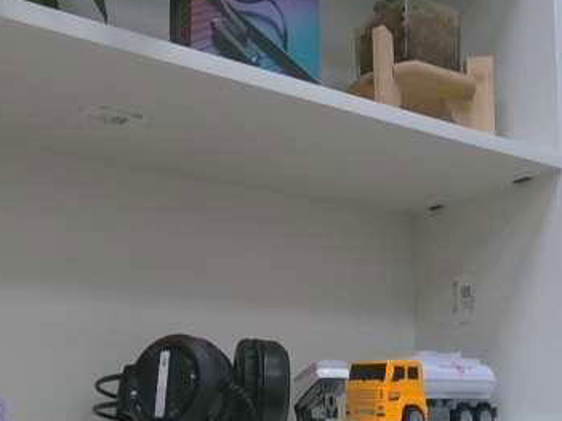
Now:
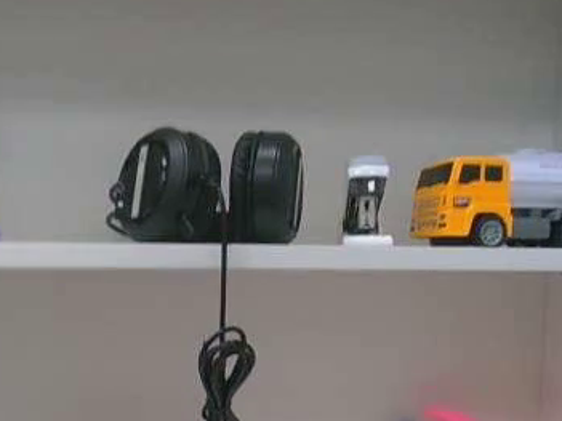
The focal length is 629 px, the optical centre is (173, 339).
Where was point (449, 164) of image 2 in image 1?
[380, 364]
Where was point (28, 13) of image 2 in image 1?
[6, 200]
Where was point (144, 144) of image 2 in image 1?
[164, 349]
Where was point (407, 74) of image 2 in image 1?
[316, 276]
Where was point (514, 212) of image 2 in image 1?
[427, 403]
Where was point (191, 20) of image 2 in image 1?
[151, 219]
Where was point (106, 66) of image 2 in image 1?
[77, 254]
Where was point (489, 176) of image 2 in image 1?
[410, 375]
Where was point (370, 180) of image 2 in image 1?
[337, 380]
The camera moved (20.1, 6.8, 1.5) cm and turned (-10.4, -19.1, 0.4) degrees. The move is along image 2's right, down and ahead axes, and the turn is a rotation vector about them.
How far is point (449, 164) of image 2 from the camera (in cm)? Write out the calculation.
In image 1: (380, 364)
Lens distortion: small
Without the rotation = (380, 364) rotated by (10.4, 19.1, -0.4) degrees = (657, 239)
Shift in x = 657 - 449 = 208 px
Pixels from centre = 657 - 173 = 484 px
Depth = (focal length * move right - pixels from centre * move ahead) / shift = (629 * 20.1 - 484 * 1.5) / 208 = (12642.9 - 726) / 208 = 11916.9 / 208 = 57.3 cm
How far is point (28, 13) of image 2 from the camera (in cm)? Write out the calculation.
In image 1: (6, 200)
Lens distortion: small
Without the rotation = (6, 200) rotated by (10.4, 19.1, -0.4) degrees = (215, 80)
Shift in x = 215 - 28 = 187 px
Pixels from centre = 215 - 173 = 42 px
Depth = (focal length * move right - pixels from centre * move ahead) / shift = (629 * 20.1 - 42 * 1.5) / 187 = (12642.9 - 63) / 187 = 12579.9 / 187 = 67.3 cm
